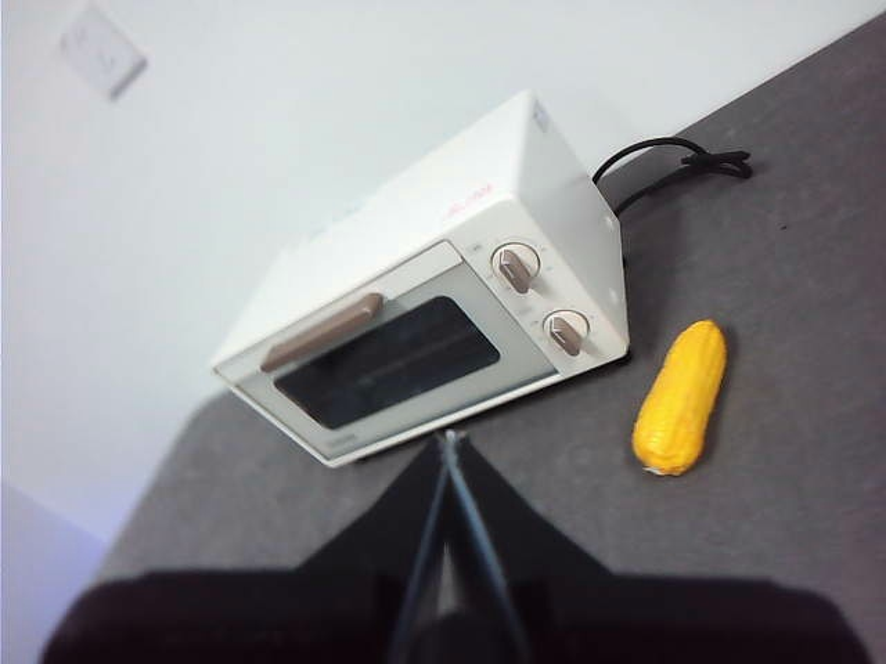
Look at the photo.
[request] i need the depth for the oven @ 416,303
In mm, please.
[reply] 515
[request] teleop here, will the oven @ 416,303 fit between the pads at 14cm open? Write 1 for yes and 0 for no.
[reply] 0
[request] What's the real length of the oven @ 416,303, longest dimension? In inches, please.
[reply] 16.1
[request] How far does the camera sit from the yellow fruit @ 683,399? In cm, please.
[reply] 43.9
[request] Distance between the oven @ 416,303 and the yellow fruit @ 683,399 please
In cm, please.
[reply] 21.8
